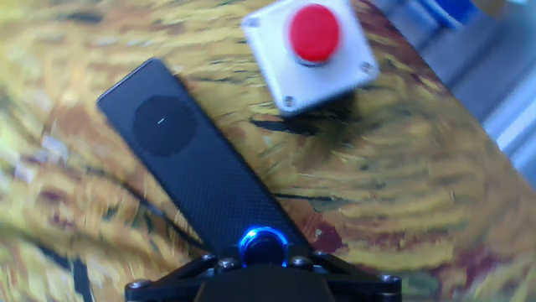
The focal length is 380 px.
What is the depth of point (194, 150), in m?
0.267
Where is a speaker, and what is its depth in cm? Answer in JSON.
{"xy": [226, 202], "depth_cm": 26.6}
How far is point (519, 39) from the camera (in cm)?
32.5
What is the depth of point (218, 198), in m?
0.266
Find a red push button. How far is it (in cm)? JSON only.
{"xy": [315, 28], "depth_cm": 22.6}
